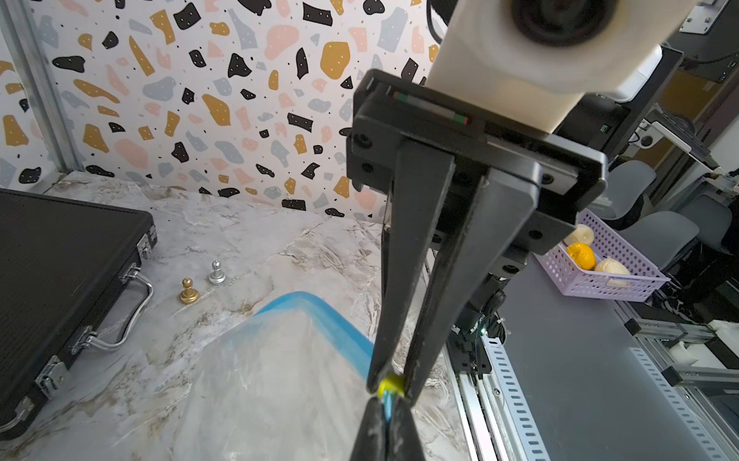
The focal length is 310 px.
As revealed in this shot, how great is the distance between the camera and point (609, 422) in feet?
1.62

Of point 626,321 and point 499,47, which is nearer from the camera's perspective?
point 499,47

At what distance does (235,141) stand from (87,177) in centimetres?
27.5

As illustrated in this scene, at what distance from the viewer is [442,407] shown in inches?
17.66

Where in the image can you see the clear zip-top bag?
(265, 404)

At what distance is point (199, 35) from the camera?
22.60 inches

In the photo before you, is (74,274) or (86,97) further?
(86,97)

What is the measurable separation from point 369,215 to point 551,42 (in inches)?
29.25

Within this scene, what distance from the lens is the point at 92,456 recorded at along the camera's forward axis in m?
0.33

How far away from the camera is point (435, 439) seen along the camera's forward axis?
41.4 centimetres

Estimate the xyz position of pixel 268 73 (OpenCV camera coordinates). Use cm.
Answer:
(-19.0, -28.1, 61.4)

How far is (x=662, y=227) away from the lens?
1304 mm

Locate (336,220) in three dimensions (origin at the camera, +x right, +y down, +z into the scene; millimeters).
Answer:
(-74, -20, 723)

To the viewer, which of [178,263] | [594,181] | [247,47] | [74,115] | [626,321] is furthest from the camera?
[626,321]

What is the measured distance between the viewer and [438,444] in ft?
1.35

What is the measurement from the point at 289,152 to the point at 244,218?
165 millimetres

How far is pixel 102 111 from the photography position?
2.074 ft

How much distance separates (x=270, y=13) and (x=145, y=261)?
0.44 m
